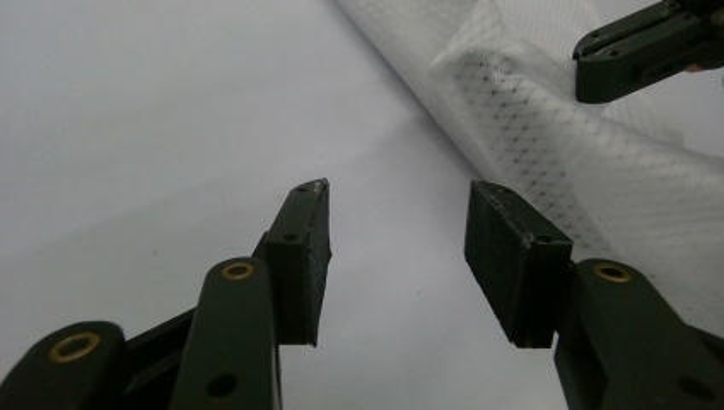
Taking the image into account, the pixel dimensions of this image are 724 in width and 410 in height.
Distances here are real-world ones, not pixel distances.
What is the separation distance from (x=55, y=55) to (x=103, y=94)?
3.1 cm

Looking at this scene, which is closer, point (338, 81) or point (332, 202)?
point (332, 202)

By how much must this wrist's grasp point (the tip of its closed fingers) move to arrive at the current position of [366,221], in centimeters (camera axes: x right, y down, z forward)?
(-0.8, 0.6, 7.4)

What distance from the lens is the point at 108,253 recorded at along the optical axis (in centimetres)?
14.5

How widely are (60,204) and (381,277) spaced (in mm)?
137

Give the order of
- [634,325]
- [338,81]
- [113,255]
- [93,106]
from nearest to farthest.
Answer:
[634,325]
[113,255]
[93,106]
[338,81]

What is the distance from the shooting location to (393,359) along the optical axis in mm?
159

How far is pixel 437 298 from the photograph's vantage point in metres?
0.179

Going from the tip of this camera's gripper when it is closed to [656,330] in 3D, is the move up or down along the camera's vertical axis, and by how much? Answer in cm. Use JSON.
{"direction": "down", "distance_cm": 1.8}

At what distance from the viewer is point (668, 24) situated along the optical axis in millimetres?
134

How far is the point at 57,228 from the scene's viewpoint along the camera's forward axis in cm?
14.3

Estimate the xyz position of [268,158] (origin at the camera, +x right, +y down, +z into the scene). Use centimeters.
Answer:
(-4.6, -2.4, 18.5)

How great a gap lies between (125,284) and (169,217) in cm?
3.1

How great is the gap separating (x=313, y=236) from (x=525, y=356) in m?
0.147

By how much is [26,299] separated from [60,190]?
0.144ft

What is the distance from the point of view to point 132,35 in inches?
7.58

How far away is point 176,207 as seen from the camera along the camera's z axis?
0.526 ft

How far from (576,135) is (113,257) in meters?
0.203

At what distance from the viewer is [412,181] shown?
0.675 feet

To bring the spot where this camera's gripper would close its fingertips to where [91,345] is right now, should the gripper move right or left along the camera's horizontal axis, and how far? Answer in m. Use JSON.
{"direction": "left", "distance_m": 0.052}

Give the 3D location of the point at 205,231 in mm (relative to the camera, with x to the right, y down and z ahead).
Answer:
(-67, 11, 159)

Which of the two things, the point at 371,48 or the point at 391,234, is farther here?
the point at 371,48

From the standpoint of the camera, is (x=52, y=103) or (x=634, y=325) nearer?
(x=634, y=325)

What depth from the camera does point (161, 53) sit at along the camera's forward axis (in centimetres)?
19.3

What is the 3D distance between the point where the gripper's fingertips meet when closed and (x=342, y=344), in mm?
74

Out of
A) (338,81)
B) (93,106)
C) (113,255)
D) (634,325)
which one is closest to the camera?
(634,325)

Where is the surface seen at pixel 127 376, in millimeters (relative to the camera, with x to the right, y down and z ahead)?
(-39, 28, 61)
